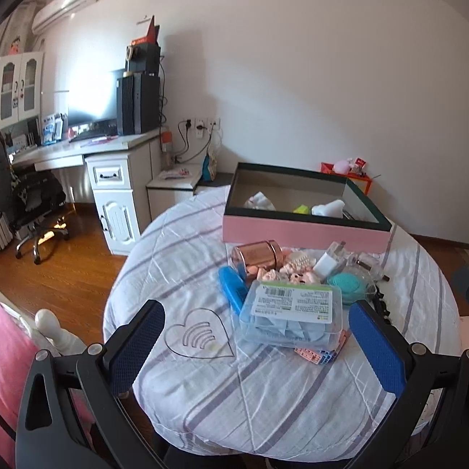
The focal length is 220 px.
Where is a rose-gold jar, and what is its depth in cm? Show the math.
Position in the image: (264, 254)
Opposite edges: (234, 268), (280, 247)
Size in pixels = √((280 - 234)² + (268 - 247)²) = 51 px
Physical size ≈ 6.1 cm
Depth = focal length · physical size / size in pixels = 220 · 6.1 / 51 = 26.3 cm
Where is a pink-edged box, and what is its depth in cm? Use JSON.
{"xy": [365, 230], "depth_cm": 32.7}
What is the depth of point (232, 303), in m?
0.233
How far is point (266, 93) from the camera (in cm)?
121.4
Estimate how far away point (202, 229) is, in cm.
35.5
